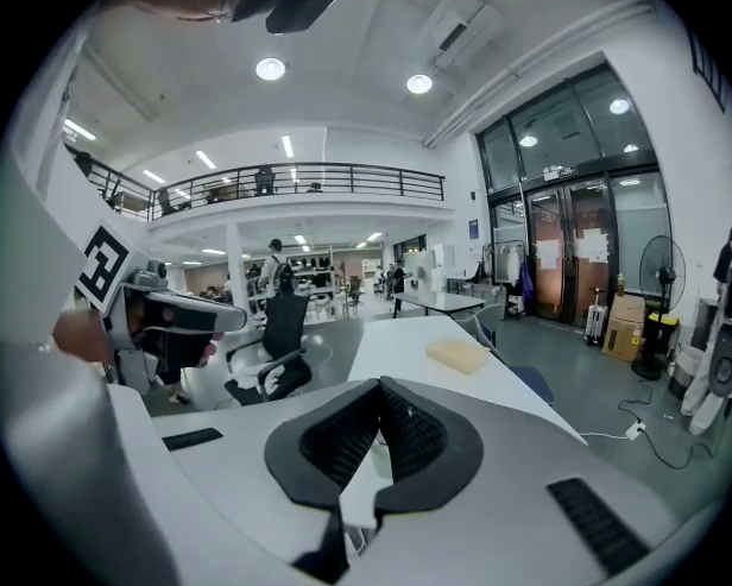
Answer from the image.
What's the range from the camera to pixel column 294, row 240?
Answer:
About 4.51 metres.
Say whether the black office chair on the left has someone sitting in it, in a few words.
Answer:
No, it's empty.
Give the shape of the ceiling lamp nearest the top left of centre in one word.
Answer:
Round
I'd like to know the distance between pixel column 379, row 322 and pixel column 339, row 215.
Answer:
About 3.09 metres.
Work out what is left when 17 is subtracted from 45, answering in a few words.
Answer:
28 is left.
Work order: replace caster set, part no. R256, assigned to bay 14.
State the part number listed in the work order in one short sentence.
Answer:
The part number is R256.
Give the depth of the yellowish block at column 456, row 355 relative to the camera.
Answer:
About 0.59 metres.
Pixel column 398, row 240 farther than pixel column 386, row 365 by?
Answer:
About 4.42 metres.
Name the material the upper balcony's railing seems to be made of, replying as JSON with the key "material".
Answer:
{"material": "metal"}
